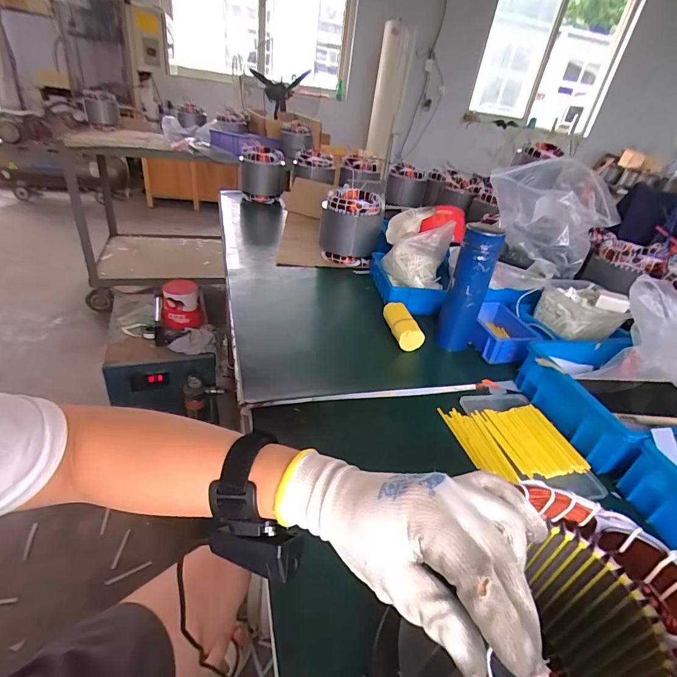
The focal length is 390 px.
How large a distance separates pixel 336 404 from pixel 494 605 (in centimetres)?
38.9

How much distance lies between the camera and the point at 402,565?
0.686 feet

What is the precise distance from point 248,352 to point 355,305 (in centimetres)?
28.7

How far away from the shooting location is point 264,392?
543 mm

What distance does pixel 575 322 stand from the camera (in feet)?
2.273

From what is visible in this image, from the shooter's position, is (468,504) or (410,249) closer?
(468,504)

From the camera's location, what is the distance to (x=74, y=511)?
114.1cm

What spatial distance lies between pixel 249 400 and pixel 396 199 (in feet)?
4.208

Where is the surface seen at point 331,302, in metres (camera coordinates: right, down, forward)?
(-0.015, -0.077, 0.833)

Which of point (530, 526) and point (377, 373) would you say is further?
point (377, 373)

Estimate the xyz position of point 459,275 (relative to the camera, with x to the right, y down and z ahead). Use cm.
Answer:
(20.4, -10.5, 65.2)

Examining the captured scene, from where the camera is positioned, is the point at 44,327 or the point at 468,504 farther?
the point at 44,327

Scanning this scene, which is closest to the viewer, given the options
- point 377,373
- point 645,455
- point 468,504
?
point 468,504

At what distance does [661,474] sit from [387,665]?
37.8 cm

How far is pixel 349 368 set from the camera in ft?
2.002

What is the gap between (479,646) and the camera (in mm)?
185

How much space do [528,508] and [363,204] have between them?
0.813 meters

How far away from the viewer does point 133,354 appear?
3.908 ft

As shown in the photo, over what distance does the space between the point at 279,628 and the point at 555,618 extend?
0.203 metres

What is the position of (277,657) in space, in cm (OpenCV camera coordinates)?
(-4.7, 24.7, 29.9)

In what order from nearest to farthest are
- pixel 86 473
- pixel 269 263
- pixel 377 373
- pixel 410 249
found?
pixel 86 473
pixel 377 373
pixel 410 249
pixel 269 263

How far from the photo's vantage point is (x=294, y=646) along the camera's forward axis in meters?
0.303

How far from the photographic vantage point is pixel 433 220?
94.6cm
